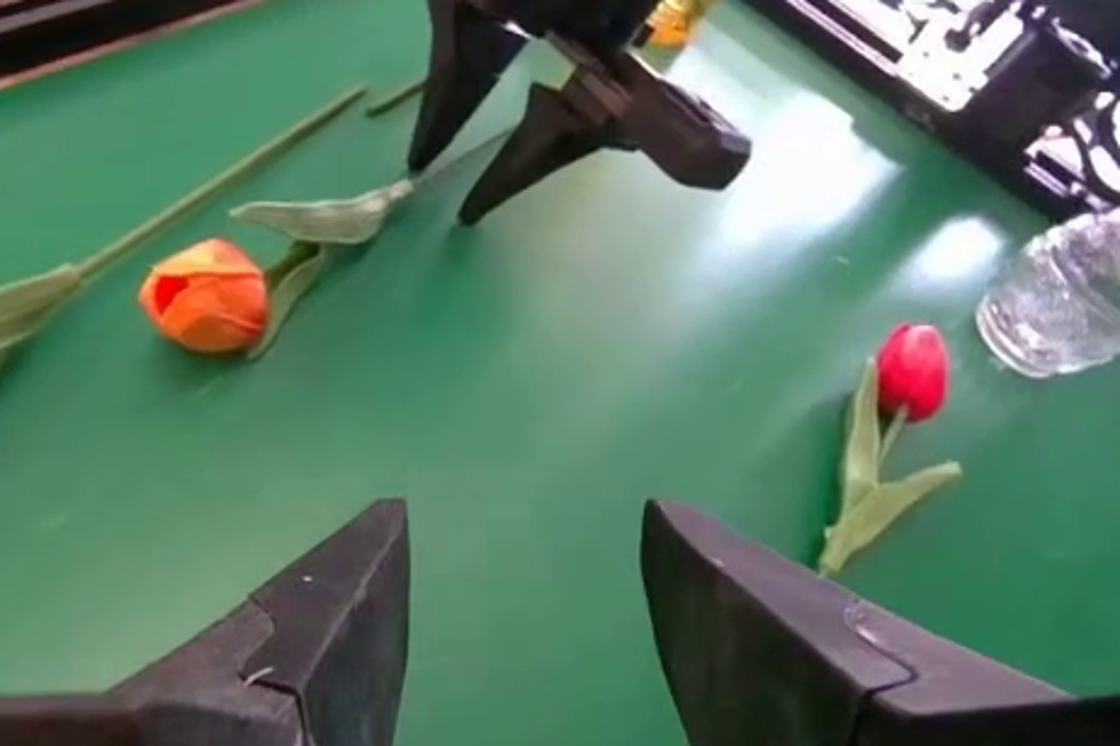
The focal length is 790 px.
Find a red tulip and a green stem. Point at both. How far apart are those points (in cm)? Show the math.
Red tulip: pixel (914, 355), depth ~ 36.0 cm
Green stem: pixel (278, 147), depth ~ 33.3 cm
Difference in the image plane ~ 29.9 cm
Depth difference = 36.0 - 33.3 = 2.7 cm
Total distance = sqrt(difference in the image plane**2 + depth difference**2) = sqrt(29.9**2 + 2.7**2) = 30.0 cm
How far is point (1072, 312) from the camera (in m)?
0.406
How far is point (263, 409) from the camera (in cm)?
26.2
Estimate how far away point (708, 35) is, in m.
0.540
